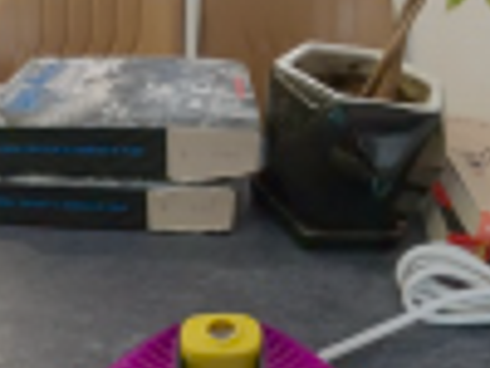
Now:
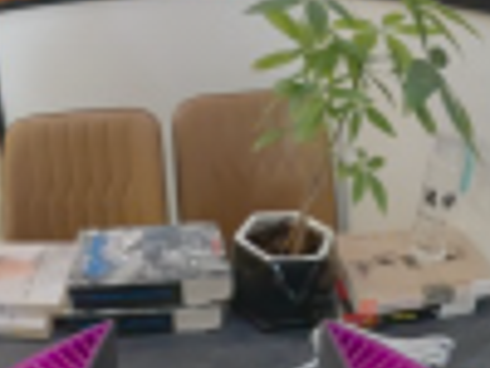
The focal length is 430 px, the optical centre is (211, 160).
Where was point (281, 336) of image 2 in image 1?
[338, 259]
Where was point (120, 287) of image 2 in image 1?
[54, 131]
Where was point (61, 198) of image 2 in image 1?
hidden
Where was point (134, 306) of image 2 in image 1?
[79, 173]
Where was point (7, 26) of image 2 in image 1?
out of view
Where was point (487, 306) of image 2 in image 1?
out of view
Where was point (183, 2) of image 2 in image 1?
out of view
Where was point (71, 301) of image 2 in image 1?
out of view
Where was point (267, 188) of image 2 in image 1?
hidden
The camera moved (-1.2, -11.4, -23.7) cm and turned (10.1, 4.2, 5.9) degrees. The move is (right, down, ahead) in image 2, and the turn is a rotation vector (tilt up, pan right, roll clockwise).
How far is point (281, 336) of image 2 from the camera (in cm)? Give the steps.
Same point in image 1: (338, 259)
Lens distortion: too large to triangulate
Depth: about 51.6 cm
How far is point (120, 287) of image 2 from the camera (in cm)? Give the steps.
Same point in image 1: (54, 131)
Lens distortion: too large to triangulate
Depth: about 49.7 cm
